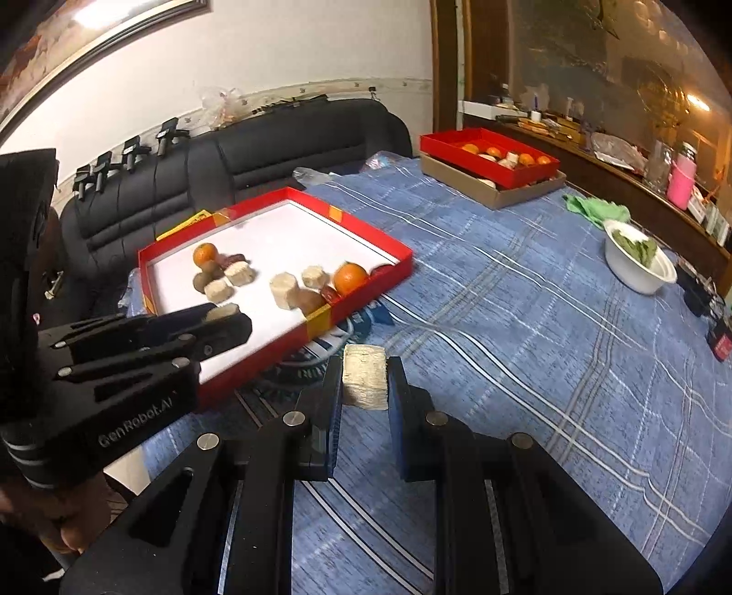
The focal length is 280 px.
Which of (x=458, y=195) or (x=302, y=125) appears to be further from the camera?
(x=302, y=125)

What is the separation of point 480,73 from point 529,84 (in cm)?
23.0

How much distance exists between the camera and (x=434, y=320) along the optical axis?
25.5 cm

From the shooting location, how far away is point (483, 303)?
0.267 meters

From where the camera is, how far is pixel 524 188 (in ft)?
1.386

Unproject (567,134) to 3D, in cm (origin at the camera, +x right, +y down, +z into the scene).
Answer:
(71.8, -57.3, 66.1)

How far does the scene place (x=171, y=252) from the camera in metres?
0.334

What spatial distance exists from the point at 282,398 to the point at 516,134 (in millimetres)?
1066

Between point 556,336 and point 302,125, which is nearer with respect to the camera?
point 556,336

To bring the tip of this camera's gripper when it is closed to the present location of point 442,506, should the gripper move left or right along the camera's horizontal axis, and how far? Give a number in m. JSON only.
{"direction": "right", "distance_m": 0.017}

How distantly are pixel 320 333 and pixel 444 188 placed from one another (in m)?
0.384

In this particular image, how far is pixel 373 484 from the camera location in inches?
6.02

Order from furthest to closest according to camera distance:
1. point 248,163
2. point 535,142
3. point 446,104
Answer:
point 446,104 → point 248,163 → point 535,142

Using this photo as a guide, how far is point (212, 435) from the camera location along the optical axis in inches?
2.63

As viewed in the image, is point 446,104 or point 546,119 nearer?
point 546,119

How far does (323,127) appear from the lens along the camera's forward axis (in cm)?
110.7

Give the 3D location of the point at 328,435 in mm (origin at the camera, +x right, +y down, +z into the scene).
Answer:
(-10, 40, 75)

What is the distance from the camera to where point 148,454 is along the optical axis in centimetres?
15.3

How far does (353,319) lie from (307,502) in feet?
0.544

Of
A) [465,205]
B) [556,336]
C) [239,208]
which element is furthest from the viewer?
[465,205]

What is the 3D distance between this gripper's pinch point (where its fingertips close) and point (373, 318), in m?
0.134

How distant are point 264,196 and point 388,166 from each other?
28.7cm

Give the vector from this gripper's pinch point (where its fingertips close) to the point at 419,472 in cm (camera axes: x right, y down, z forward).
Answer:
(1.5, 1.1, -6.4)

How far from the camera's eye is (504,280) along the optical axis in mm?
291

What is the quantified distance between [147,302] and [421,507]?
30.9cm

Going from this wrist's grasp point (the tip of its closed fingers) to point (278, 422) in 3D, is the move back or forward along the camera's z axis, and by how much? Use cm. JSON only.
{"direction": "back", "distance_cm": 5.3}

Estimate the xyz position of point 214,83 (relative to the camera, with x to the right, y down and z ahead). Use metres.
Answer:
(-0.694, -1.013, 0.893)
